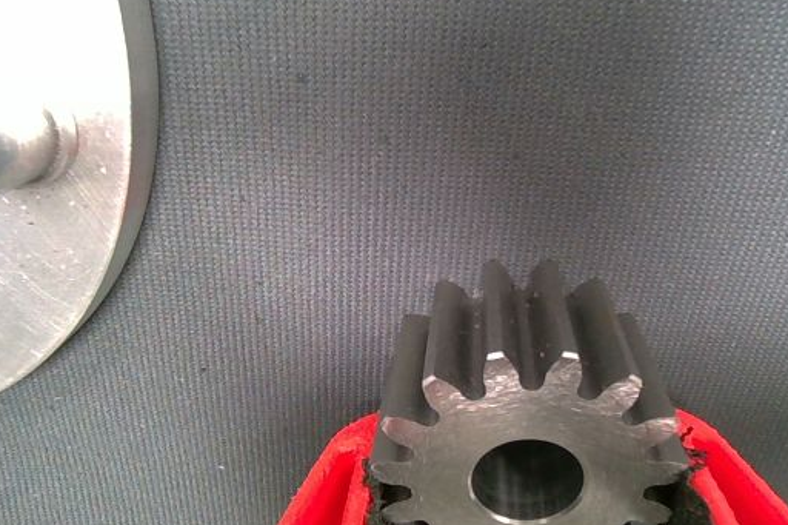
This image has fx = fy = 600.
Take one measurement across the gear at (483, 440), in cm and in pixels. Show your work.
Actual size: about 4.0 cm
Edges: (383, 481), (654, 371)
Size in the image = sqrt((654 - 383)^2 + (481 - 371)^2) = 292 px
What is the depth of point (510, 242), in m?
0.087
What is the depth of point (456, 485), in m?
0.078
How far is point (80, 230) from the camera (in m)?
0.080
